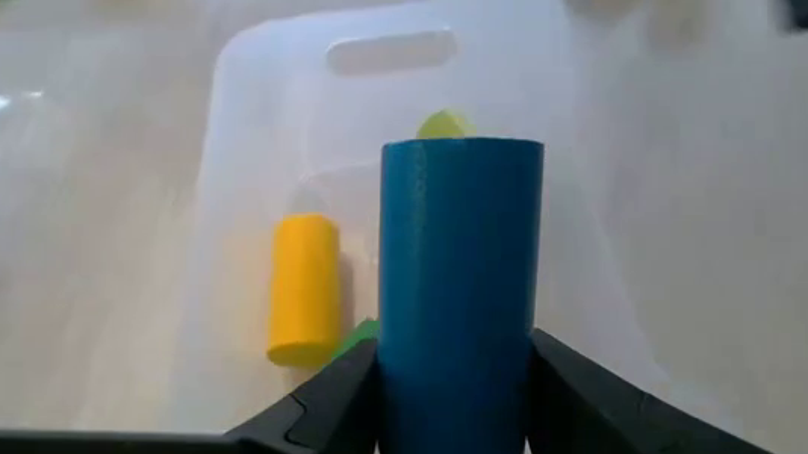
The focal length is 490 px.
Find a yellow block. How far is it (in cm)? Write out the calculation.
Location: (304, 312)
Endpoints: (302, 367), (311, 214)
Apparent size = √((311 − 302)² + (367 − 214)²) = 153 px
True size ≈ 6.5 cm
Distance = focal length × true size ÷ apparent size = 490 × 6.5 ÷ 153 = 20.8 cm
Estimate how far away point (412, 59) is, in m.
0.30
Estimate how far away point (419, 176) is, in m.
0.08
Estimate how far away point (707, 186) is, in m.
0.24
